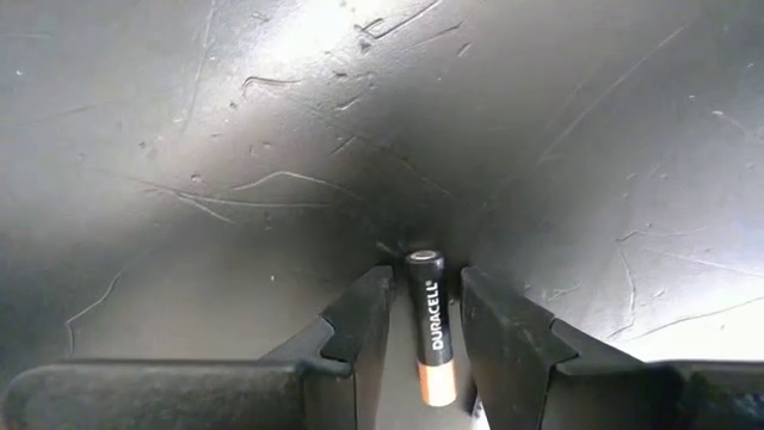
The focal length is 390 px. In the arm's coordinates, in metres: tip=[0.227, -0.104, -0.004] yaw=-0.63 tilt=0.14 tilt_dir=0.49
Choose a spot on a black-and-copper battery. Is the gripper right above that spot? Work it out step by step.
Black-and-copper battery: pixel (425, 263)
Going straight down, the gripper lands at: (421, 286)
Error right in the image ≈ 0.001 m
Error up in the image ≈ 0.008 m
Image right, in the arm's axes = (cos(yaw), sin(yaw)) = (cos(-0.63), sin(-0.63)) = (0.808, -0.589)
Image up, in the arm's axes = (-sin(yaw), cos(yaw)) = (0.589, 0.808)
Move = error right * image right + error up * image up = 0.001 * (0.808, -0.589) + 0.008 * (0.589, 0.808) = (0.006, 0.006) m
Target = tip + move = (0.227, -0.104) + (0.006, 0.006) = (0.233, -0.098) m
Distance to move = sqrt(0.006^2 + 0.006^2) = 0.008 m
Lined up (within 0.02 m)? 0.008 < 0.02, so yes
